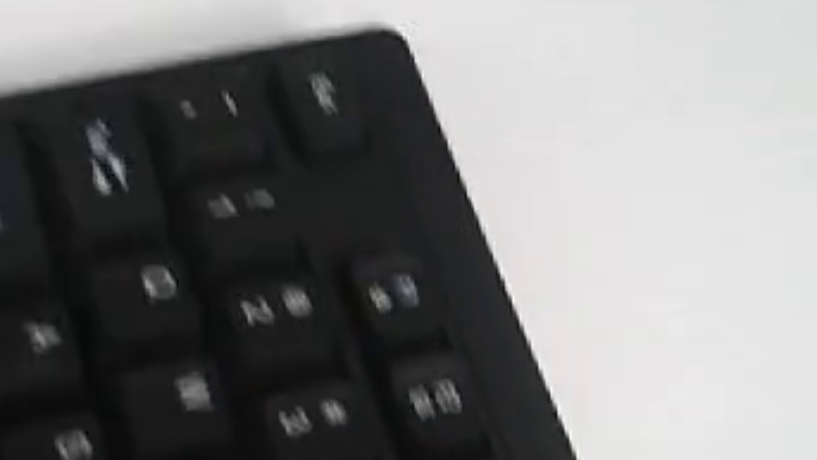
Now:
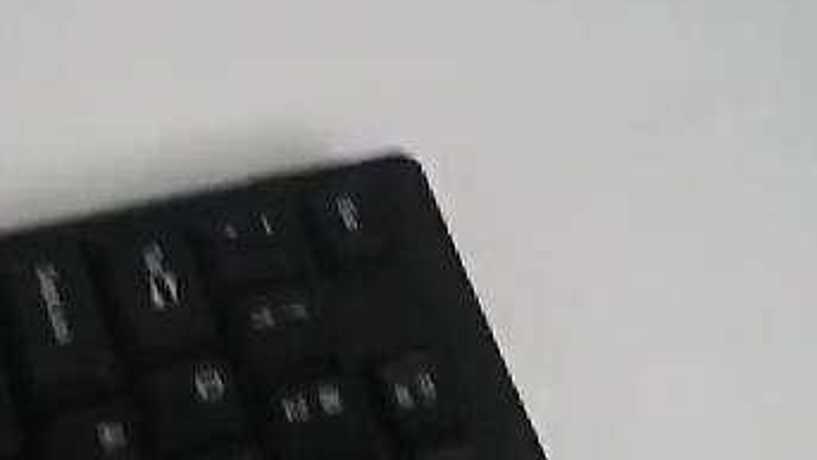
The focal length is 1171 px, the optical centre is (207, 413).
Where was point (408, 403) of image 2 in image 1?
[386, 307]
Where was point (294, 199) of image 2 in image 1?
[261, 76]
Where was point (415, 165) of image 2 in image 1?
[401, 42]
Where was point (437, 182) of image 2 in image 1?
[426, 70]
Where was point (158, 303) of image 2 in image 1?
[102, 188]
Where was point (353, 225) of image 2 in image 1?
[330, 106]
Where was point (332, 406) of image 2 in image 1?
[298, 308]
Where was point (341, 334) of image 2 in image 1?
[312, 229]
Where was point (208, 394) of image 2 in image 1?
[157, 292]
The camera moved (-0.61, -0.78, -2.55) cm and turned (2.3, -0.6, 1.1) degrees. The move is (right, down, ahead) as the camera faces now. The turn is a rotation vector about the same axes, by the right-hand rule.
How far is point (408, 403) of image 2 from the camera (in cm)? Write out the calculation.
In image 1: (386, 307)
Lens distortion: small
Corrected for the turn = (386, 307) rotated by (-2.3, 0.6, -1.1) degrees = (396, 351)
Parallax in y = 351 - 403 = -52 px
Pixels from centre = 351 - 413 = -62 px
Depth = (focal length · move down - pixels from centre · move ahead) / parallax = (1171 · (-0.78) - (-62) · (-2.55)) / (-52) = (-913.38 - 158.1) / (-52) = -1071.48 / (-52) = 20.6 cm
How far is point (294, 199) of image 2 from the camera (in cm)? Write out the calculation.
In image 1: (261, 76)
Lens distortion: small
Corrected for the turn = (261, 76) rotated by (-2.3, 0.6, -1.1) degrees = (267, 125)
Parallax in y = 125 - 199 = -74 px
Pixels from centre = 125 - 413 = -288 px
Depth = (focal length · move down - pixels from centre · move ahead) / parallax = (1171 · (-0.78) - (-288) · (-2.55)) / (-74) = (-913.38 - 734.4) / (-74) = -1647.78 / (-74) = 22.3 cm
